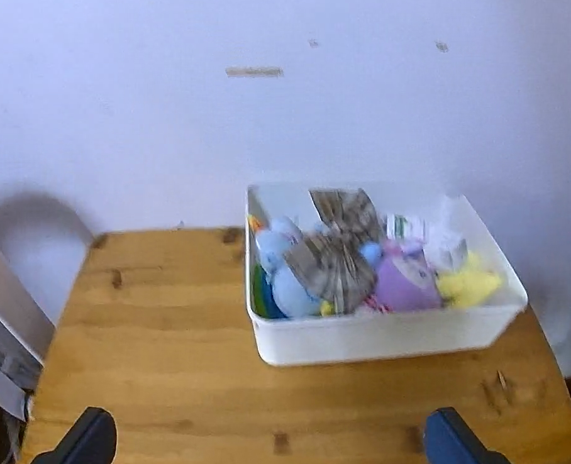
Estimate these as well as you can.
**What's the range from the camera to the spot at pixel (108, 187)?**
53 centimetres

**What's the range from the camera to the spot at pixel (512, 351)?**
41 centimetres

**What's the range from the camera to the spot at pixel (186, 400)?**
36 centimetres

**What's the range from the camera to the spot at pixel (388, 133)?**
49 centimetres

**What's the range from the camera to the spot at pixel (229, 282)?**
49 centimetres

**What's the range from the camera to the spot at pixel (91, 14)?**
37 centimetres

